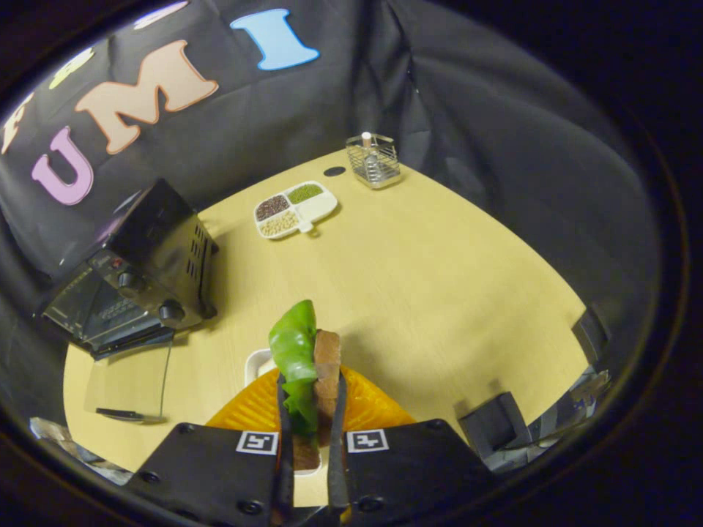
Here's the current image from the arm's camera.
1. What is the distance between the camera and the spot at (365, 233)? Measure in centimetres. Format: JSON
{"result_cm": 34.3}
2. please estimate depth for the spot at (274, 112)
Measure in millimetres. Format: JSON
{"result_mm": 483}
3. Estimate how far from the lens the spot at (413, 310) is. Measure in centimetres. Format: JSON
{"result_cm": 25.6}
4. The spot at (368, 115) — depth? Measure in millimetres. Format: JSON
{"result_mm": 585}
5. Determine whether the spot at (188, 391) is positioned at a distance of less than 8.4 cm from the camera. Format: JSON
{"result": false}
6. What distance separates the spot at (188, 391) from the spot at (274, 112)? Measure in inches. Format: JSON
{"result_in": 27.6}
